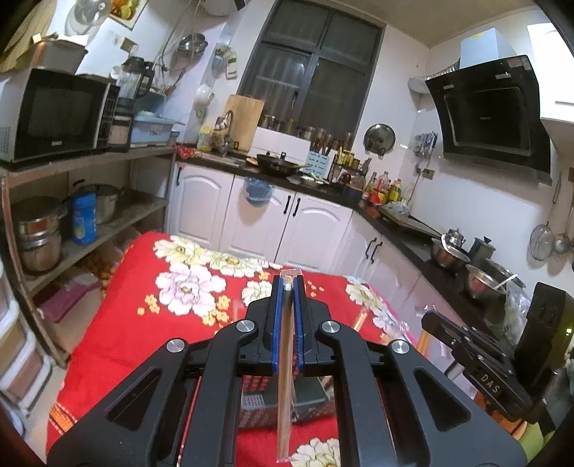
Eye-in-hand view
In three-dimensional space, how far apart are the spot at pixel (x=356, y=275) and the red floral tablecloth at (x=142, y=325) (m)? 1.110 metres.
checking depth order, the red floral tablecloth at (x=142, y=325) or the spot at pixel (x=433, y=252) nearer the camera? The red floral tablecloth at (x=142, y=325).
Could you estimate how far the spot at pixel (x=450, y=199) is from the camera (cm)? 121.2 centimetres.
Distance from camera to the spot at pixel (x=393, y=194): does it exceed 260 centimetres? No.
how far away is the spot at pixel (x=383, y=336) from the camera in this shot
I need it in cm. 50.7 centimetres.
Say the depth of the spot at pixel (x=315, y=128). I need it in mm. 1825 millimetres.
